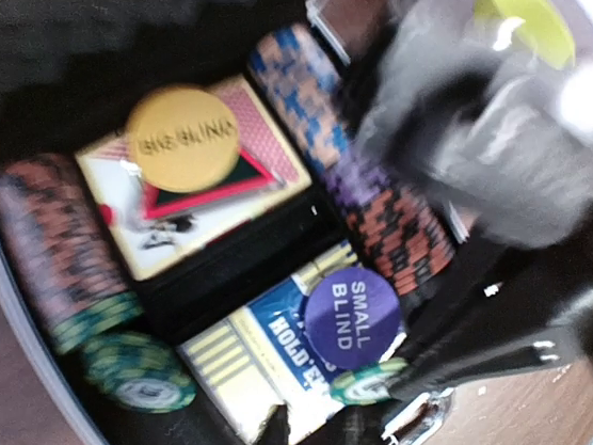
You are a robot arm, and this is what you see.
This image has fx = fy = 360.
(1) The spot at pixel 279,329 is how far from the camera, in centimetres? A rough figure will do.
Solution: 15 cm.
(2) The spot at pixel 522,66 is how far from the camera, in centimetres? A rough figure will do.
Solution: 4 cm.
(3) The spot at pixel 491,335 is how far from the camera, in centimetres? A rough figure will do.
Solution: 9 cm.
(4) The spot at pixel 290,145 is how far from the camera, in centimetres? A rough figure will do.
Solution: 17 cm.
